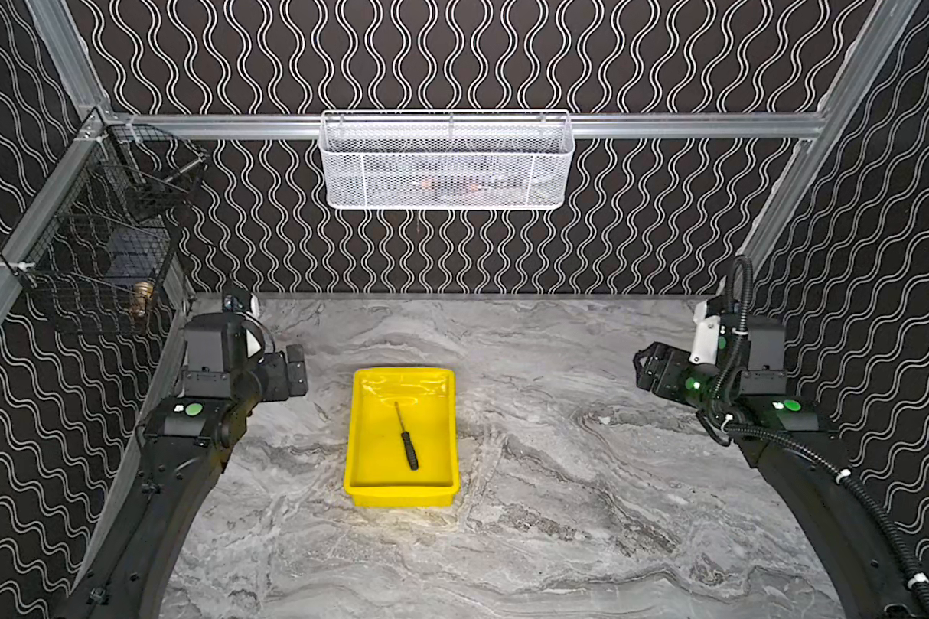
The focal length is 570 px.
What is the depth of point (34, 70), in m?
0.806
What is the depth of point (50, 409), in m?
0.840
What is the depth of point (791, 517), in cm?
92.4
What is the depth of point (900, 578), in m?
0.433
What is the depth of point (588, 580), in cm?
86.2
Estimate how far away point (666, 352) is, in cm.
73.4
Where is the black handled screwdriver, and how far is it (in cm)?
(412, 462), 96.5 cm
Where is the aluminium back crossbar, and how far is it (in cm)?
(163, 126), 93.8 cm
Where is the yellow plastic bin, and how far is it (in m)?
(378, 473), 0.959 m
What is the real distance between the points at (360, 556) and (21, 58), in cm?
84.9
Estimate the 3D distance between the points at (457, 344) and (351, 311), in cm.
23.6
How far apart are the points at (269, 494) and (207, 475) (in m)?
0.433
